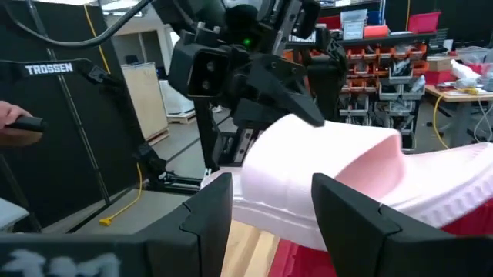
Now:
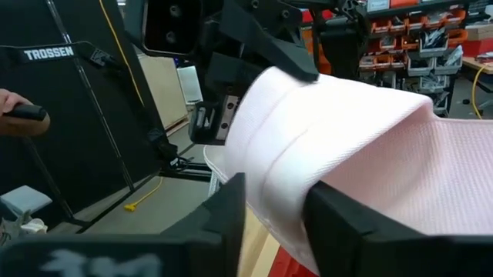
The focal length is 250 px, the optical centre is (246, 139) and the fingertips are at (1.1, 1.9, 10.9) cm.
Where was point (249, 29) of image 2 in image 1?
[271, 85]
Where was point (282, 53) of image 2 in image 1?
[296, 104]
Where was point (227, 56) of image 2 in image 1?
[252, 101]
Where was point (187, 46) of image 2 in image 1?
[215, 91]
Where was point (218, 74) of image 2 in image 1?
[244, 114]
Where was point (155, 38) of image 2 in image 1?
[194, 85]
